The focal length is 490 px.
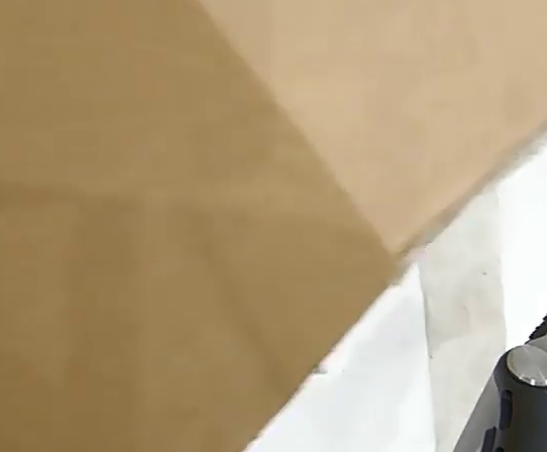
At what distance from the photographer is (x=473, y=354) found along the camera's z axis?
0.259m

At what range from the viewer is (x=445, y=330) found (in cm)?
25.8

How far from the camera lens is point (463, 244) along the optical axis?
262 mm

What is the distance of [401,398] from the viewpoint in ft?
0.830

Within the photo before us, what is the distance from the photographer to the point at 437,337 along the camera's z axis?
25.7 centimetres

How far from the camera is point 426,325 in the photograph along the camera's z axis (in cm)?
25.6

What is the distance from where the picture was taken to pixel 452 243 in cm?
26.1

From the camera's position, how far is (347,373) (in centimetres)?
25.0
